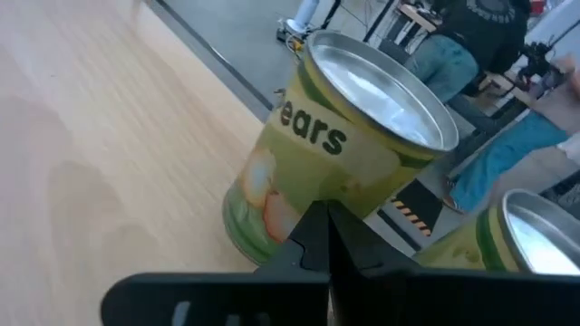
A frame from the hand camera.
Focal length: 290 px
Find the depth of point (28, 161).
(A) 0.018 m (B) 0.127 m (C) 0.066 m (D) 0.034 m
B
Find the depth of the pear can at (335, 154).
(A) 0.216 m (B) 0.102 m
B
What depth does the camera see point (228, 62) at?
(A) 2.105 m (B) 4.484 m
A
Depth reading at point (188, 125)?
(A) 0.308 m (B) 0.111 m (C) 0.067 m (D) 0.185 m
D
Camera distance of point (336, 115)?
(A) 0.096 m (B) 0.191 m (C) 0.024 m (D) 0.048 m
A
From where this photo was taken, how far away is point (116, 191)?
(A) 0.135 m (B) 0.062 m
A
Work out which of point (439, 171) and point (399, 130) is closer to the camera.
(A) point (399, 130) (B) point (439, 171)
A
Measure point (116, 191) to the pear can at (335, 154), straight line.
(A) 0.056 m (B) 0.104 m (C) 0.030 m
B
